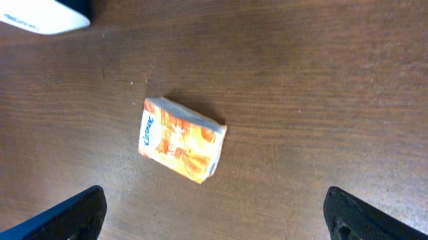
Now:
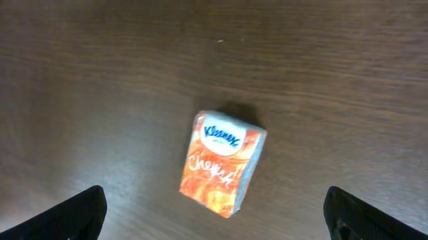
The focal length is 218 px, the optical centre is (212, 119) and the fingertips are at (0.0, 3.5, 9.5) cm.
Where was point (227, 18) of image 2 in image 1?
[132, 64]
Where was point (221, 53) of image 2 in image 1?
[134, 92]
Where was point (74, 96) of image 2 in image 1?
[35, 136]
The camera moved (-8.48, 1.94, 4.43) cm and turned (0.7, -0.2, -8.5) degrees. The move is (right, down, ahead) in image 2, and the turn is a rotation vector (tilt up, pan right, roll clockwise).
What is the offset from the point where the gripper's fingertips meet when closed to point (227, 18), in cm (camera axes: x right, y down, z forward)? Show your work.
Match in image 1: (132, 64)
Lens distortion: small
Corrected for the turn = (132, 64) rotated by (-0.7, 0.2, 8.5) degrees = (142, 56)
Disparity in x = 142 - 227 = -85 px
Pixels from centre = 142 - 212 = -70 px
Depth = (focal length * move right - pixels from centre * move ahead) / disparity = (218 * (-8.48) - (-70) * 4.43) / (-85) = (-1848.64 - (-310.1)) / (-85) = -1538.54 / (-85) = 18.1 cm
Right of the camera = (x - centre x) * depth / focal length = (227 - 212) * 18.1 / 218 = 1.2 cm
Down from the camera = (y - centre y) * depth / focal length = (18 - 119) * 18.1 / 218 = -8.4 cm
Offset = (right, down, depth) - fingertips = (1.2, -8.4, 18.1) - (0.0, 3.5, 9.5) = (1.2, -11.9, 8.6) cm
Would closing now pinch that exact spot? no
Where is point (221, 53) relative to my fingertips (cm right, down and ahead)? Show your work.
Match in image 1: (134, 92)
Lens distortion: small
Corrected for the turn = (134, 92) rotated by (-0.7, 0.2, 8.5) degrees = (140, 84)
Disparity in x = 140 - 221 = -81 px
Pixels from centre = 140 - 212 = -72 px
Depth = (focal length * move right - pixels from centre * move ahead) / disparity = (218 * (-8.48) - (-72) * 4.43) / (-81) = (-1848.64 - (-318.96)) / (-81) = -1529.68 / (-81) = 18.9 cm
Right of the camera = (x - centre x) * depth / focal length = (221 - 212) * 18.9 / 218 = 0.8 cm
Down from the camera = (y - centre y) * depth / focal length = (53 - 119) * 18.9 / 218 = -5.7 cm
Offset = (right, down, depth) - fingertips = (0.8, -5.7, 18.9) - (0.0, 3.5, 9.5) = (0.8, -9.2, 9.4) cm
Would closing now pinch that exact spot? no
